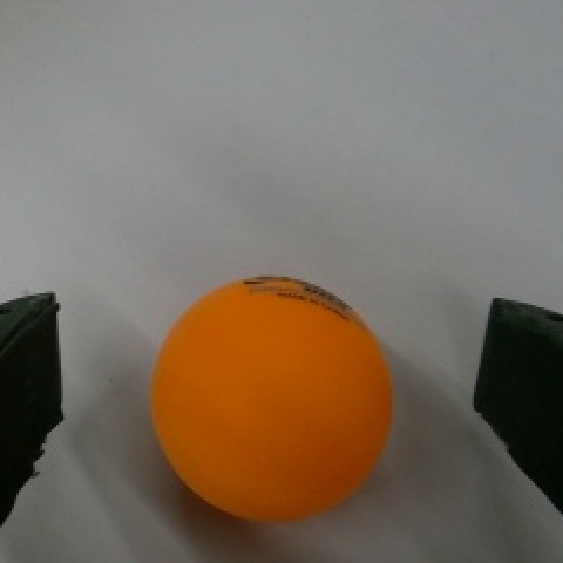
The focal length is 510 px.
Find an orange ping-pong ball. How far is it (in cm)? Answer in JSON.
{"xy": [273, 395], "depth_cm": 7.4}
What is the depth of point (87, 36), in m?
0.16
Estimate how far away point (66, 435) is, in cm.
10.5
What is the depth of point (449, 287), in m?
0.12
